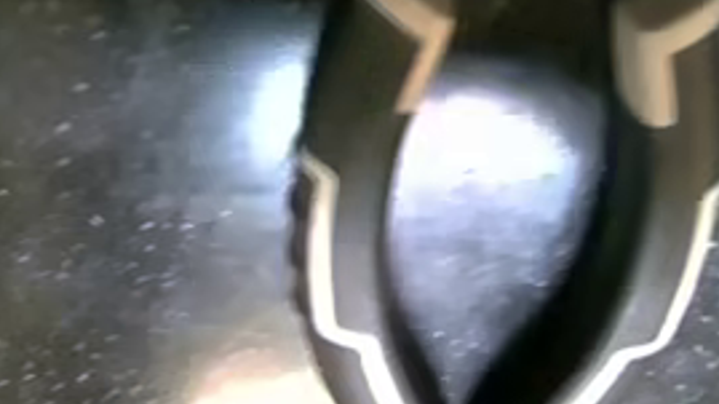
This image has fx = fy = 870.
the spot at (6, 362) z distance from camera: 14.0 centimeters
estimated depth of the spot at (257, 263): 13.2 centimeters
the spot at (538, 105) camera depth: 12.0 centimeters
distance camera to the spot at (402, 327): 13.3 centimeters
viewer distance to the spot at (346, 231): 11.3 centimeters
